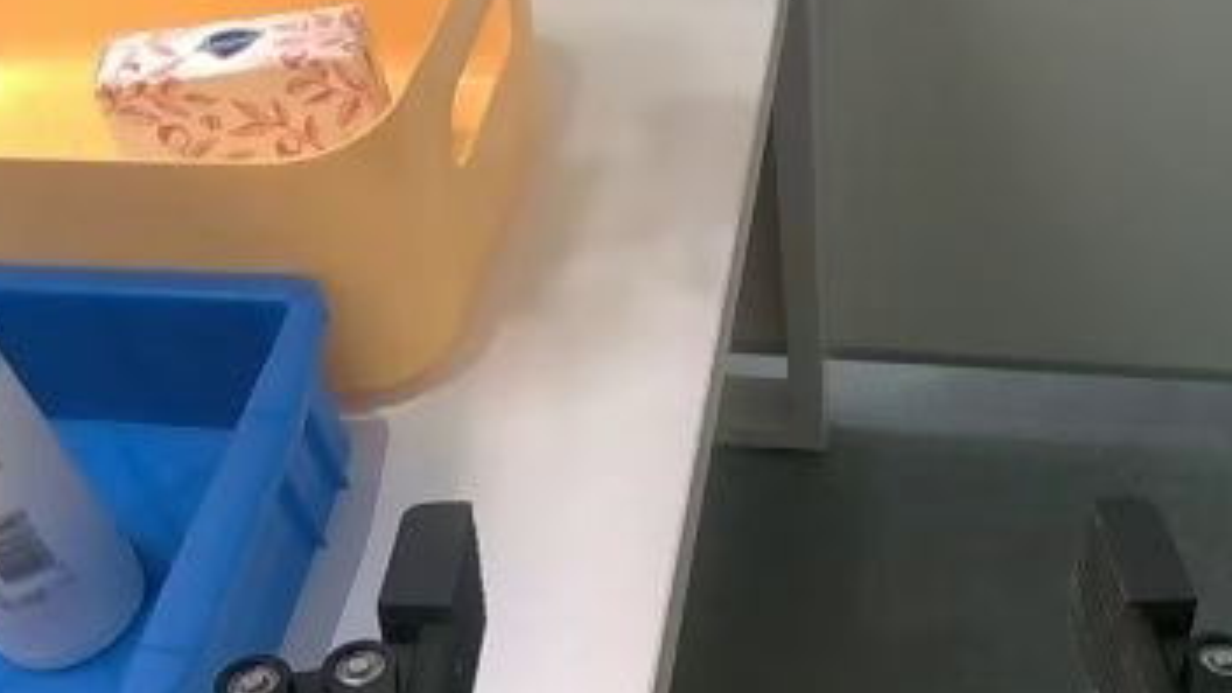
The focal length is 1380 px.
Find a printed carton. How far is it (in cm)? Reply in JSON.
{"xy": [239, 75], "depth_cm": 44.5}
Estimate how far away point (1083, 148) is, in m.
1.044
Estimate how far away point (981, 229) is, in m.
1.109
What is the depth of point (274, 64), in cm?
44.6
